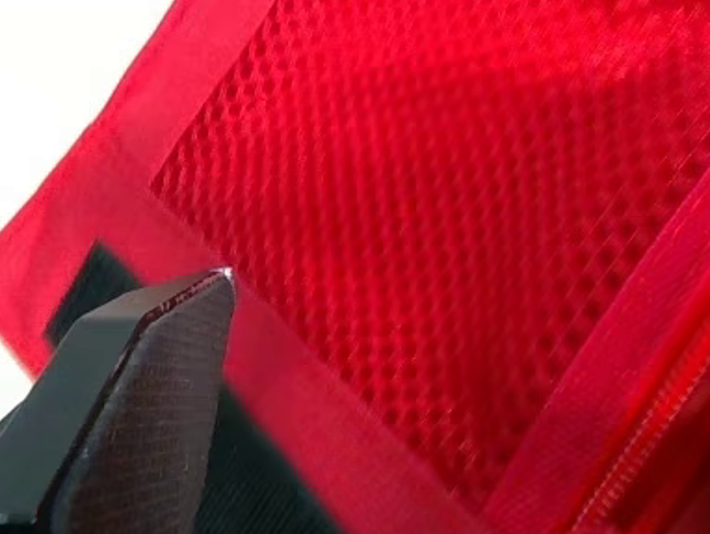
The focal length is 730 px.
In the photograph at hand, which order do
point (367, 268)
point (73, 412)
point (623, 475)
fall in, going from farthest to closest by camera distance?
1. point (367, 268)
2. point (623, 475)
3. point (73, 412)

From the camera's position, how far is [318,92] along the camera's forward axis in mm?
136

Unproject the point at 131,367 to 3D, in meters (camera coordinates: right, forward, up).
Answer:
(-0.021, 0.073, -0.010)

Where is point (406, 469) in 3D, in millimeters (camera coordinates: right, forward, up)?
(8, 107, -29)

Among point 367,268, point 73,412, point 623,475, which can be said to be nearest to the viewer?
point 73,412

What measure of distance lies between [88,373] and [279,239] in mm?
61

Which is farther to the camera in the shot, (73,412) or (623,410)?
(623,410)

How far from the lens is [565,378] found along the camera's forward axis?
0.317ft

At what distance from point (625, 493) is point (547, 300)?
26 mm

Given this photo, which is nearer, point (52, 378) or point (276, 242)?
point (52, 378)

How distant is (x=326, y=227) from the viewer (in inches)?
5.01

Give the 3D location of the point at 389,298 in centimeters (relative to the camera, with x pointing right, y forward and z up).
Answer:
(0.6, 11.9, -0.5)

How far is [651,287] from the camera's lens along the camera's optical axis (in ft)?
0.299

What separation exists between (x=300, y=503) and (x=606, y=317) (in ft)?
0.180

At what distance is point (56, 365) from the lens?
2.90 inches

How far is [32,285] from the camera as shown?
16.5 cm

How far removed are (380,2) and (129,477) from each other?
0.099m

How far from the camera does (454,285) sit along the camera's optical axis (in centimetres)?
11.3

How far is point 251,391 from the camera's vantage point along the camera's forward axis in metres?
0.123

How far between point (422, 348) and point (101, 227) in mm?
79

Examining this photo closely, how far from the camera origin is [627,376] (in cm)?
9.3

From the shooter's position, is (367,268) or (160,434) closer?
(160,434)
